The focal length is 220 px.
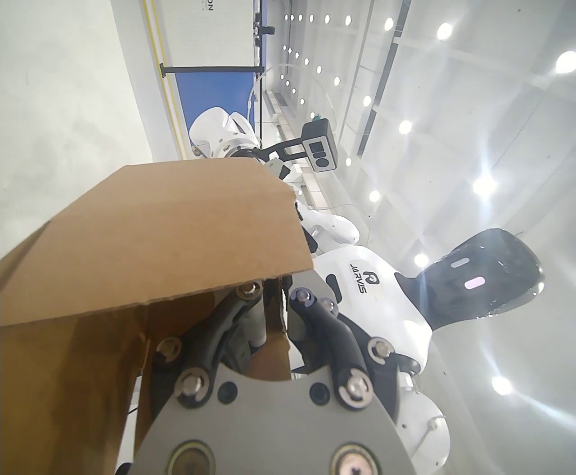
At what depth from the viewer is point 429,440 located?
29.3 cm

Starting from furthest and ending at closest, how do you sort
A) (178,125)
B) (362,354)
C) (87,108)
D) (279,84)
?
(279,84) → (178,125) → (87,108) → (362,354)

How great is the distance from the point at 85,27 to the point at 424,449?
877 millimetres

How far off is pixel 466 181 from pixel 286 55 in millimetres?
6491

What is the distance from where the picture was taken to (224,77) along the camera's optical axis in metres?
2.540

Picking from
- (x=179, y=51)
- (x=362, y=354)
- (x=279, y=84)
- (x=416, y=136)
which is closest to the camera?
(x=362, y=354)

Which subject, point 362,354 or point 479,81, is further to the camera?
point 479,81

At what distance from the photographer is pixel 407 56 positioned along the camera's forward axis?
4.007 metres

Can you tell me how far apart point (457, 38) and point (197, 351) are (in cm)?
554.0

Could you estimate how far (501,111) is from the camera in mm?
3001

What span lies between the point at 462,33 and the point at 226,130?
5.295 meters

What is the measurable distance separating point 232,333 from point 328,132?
0.255 m

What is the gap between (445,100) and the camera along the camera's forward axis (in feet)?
12.045

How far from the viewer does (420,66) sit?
3857 mm

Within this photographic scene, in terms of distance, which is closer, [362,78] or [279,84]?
[362,78]

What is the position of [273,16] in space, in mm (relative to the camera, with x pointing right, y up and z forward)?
(-55, 6456, 5763)

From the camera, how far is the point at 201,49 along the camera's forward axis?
230.8 cm

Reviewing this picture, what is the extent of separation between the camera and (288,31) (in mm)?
6140

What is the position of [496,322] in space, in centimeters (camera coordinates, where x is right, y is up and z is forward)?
(382.8, -140.2, 345.3)

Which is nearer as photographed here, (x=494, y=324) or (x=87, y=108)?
(x=87, y=108)

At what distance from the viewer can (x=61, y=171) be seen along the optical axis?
29.7cm

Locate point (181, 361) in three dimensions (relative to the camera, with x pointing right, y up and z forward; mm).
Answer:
(-30, -39, 68)
